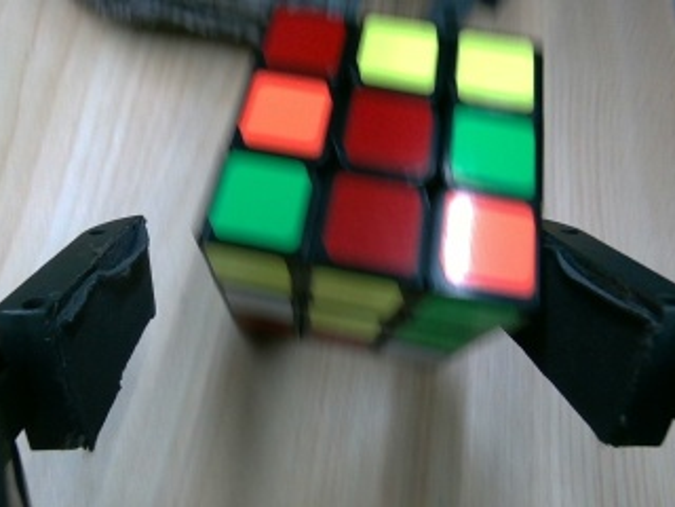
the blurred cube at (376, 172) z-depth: 7.9 cm
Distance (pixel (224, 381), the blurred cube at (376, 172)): 7.2 cm
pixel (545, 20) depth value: 18.0 cm
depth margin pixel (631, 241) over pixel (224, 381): 2.6 cm
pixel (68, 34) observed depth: 16.2 cm
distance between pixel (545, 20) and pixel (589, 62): 2.4 cm
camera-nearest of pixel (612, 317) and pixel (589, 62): pixel (612, 317)
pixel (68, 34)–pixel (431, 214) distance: 16.2 cm
